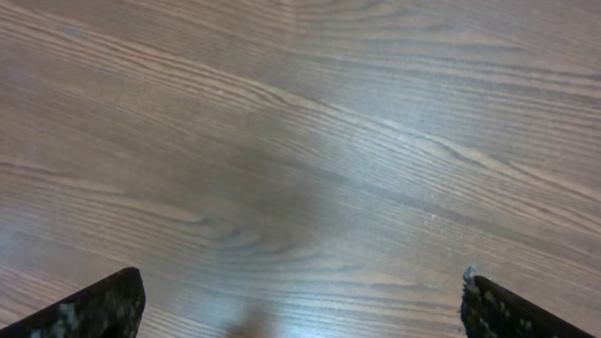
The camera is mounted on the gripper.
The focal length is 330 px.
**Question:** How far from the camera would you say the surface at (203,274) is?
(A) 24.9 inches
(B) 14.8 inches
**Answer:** (B)

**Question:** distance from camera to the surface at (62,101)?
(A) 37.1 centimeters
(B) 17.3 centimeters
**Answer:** (A)

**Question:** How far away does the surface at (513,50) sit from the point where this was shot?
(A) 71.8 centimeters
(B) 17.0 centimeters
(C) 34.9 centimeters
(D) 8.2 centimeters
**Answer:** (C)

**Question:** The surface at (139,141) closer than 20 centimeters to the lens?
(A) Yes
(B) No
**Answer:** (B)

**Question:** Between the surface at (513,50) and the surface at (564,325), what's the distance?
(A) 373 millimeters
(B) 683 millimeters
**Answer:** (A)

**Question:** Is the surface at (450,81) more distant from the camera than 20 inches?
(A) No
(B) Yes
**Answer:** (A)

